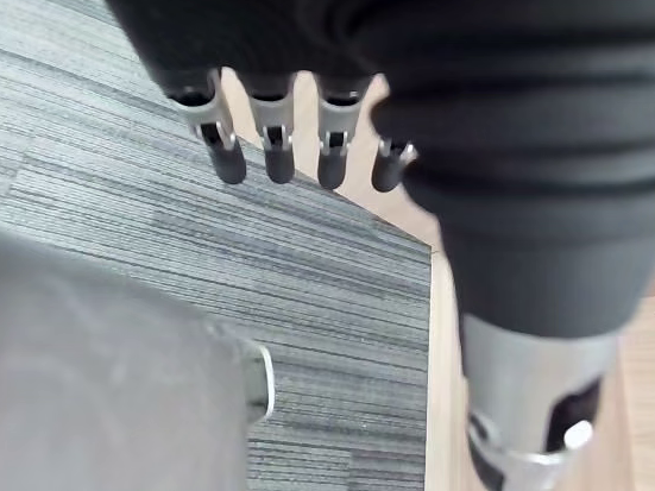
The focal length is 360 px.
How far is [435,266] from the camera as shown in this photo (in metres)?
0.599

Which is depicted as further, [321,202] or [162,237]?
[321,202]

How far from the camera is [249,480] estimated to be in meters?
0.411

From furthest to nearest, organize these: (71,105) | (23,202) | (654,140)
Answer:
(71,105) → (23,202) → (654,140)

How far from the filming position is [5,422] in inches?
5.56

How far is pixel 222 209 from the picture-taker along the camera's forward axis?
1.621 feet

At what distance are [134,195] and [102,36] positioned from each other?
0.245 m

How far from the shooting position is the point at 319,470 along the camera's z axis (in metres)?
0.445

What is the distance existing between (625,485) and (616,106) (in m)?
0.675

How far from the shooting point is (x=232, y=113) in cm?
43.8

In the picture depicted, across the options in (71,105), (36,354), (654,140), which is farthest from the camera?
(71,105)

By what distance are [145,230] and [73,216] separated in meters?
0.079

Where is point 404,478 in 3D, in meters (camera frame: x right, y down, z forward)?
(0.105, 0.318, 0.485)

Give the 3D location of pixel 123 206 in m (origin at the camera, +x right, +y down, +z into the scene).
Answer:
(-0.257, -0.049, 0.446)

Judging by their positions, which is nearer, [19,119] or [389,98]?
[389,98]

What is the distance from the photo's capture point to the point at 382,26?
47 millimetres

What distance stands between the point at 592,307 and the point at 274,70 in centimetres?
7.1

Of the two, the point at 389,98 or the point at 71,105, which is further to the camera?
the point at 71,105

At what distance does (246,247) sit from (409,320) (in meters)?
0.274

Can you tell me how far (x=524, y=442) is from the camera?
0.202 feet

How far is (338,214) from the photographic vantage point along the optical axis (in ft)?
1.848

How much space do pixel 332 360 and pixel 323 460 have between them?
0.122m

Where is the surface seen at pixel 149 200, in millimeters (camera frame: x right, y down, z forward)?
(-231, -58, 460)
